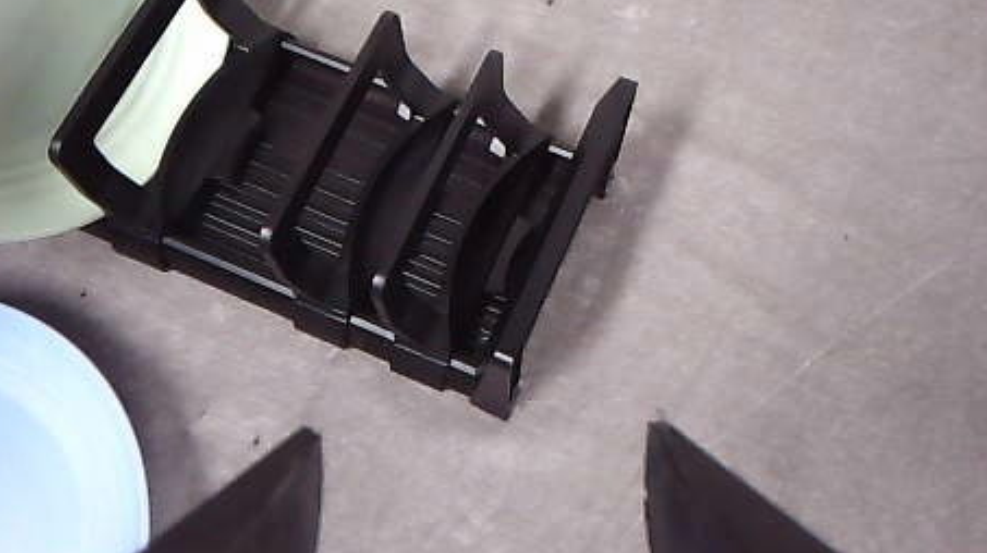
State the lateral offset of the black rack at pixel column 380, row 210 with respect to the gripper tips.
Left by 1.5 inches

The black rack: how far in front of the fingers, along the direction the hand points?
Approx. 9.8 inches

